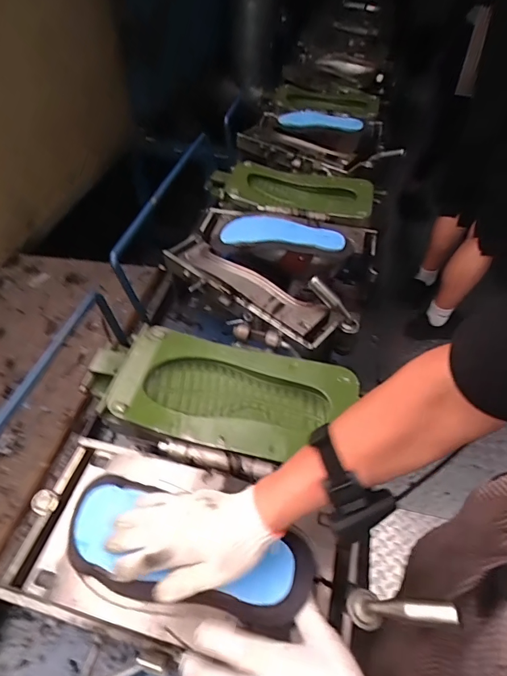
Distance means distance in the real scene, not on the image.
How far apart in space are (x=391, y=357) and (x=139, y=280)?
1279 mm

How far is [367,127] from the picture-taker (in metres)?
1.279

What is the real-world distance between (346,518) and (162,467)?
23.3cm

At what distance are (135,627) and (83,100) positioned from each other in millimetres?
1437

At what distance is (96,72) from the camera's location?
1276 millimetres

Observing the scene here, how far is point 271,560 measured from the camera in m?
0.437

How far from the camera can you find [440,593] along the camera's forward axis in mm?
509

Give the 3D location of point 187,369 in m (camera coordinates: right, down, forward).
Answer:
(-0.104, 0.050, 0.645)

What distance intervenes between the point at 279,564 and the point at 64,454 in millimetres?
448

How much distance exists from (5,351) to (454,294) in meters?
1.581

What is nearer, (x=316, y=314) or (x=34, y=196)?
(x=316, y=314)

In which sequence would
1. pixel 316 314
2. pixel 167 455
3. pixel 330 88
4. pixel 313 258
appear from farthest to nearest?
pixel 330 88 → pixel 313 258 → pixel 316 314 → pixel 167 455

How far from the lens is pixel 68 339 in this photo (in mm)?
867

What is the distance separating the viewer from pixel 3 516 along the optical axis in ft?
2.095

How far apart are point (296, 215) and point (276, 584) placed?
28.35 inches

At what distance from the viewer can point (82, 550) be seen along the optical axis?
17.34 inches

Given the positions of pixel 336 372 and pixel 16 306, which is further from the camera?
pixel 16 306

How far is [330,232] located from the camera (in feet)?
2.771

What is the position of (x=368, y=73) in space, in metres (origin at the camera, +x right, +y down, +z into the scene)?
(0.460, -1.064, 1.645)

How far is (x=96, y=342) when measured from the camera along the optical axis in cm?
86.2

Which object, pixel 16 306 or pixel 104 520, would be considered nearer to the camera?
pixel 104 520

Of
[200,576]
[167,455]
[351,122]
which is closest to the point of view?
[200,576]

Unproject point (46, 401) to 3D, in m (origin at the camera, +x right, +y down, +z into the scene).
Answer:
(-0.389, 0.119, 0.768)
